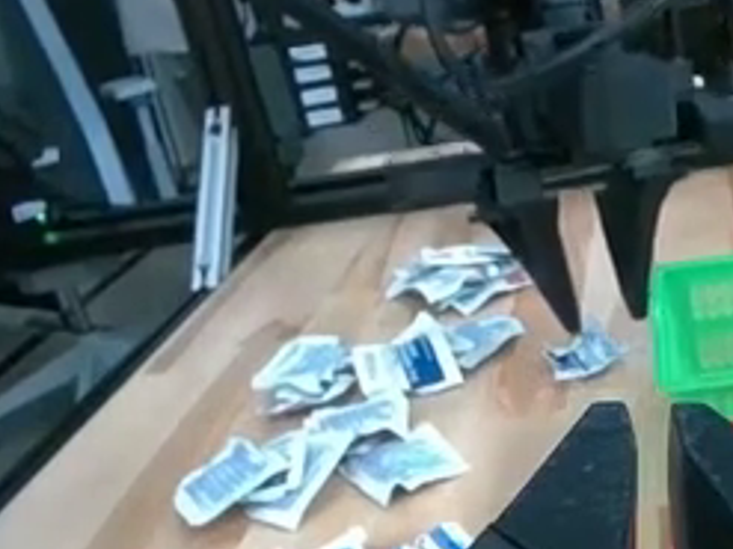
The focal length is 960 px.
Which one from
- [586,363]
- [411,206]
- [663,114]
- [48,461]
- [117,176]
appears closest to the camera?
[663,114]

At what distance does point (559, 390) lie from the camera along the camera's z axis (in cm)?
46.5

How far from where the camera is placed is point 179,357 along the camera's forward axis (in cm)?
62.5

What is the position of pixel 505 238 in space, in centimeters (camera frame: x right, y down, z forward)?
(7.0, -1.8, 47.5)

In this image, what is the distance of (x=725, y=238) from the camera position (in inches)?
22.72

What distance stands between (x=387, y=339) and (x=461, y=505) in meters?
0.18

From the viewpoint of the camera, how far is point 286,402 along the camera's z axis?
51.8 centimetres

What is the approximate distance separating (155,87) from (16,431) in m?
0.86

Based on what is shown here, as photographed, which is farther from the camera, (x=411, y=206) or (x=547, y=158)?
(x=411, y=206)

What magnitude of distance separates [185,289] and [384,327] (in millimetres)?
213

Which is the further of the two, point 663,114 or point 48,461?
point 48,461

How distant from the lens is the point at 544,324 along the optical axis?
0.54 m

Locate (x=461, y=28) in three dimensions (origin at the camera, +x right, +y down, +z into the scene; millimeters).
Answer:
(42, -105, 413)

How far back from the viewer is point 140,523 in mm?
455

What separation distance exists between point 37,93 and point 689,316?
1.82 m

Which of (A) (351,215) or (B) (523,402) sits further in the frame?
(A) (351,215)

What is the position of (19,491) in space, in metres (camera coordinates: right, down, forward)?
(-0.166, 0.108, 0.519)

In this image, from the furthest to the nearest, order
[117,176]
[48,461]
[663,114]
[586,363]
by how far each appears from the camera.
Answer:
[117,176], [48,461], [586,363], [663,114]

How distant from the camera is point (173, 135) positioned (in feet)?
7.36

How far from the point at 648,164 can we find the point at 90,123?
5.719 feet

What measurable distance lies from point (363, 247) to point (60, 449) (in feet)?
0.87

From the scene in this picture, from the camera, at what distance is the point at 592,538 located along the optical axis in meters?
0.07

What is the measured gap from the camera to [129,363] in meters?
0.64
